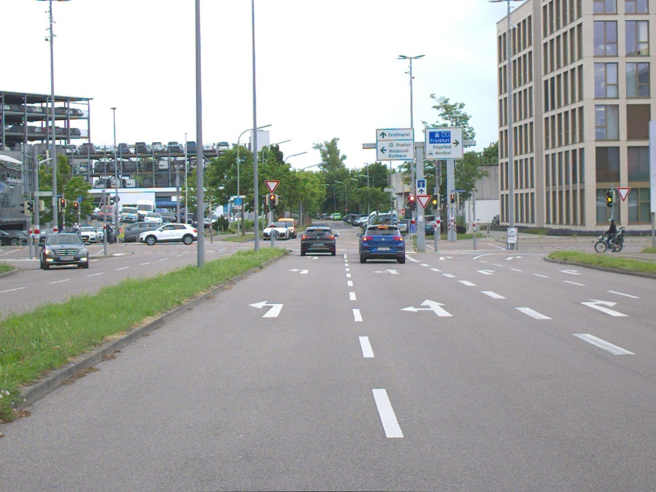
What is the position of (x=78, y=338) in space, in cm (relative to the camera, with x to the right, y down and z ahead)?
(-281, 103, 1576)

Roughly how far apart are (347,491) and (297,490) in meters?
0.30

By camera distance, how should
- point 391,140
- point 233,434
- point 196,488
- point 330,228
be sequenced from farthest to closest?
point 391,140 > point 330,228 > point 233,434 > point 196,488

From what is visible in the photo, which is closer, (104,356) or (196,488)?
(196,488)

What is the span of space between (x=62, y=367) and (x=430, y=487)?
608cm

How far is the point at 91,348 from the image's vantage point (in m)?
15.4

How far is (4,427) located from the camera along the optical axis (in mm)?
10336

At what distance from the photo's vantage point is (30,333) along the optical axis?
1599cm

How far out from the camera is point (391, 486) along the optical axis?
8.27 meters

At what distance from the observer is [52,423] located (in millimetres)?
10808

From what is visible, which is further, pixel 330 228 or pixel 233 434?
pixel 330 228

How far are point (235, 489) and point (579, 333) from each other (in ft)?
39.8

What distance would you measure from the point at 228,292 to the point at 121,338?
43.8 feet

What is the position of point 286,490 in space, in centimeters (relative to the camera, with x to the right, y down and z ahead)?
(-24, 141, 814)

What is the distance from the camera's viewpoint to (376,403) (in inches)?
475

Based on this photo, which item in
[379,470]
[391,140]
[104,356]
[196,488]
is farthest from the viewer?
[391,140]

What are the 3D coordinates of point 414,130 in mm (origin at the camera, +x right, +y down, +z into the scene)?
(4711, -6273, 76953)

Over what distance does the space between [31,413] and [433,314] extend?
531 inches

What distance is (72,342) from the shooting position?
50.3ft

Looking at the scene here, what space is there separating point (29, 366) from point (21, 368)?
324 millimetres

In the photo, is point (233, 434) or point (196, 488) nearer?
point (196, 488)

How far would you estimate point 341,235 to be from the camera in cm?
6812

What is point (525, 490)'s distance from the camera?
8.25 metres
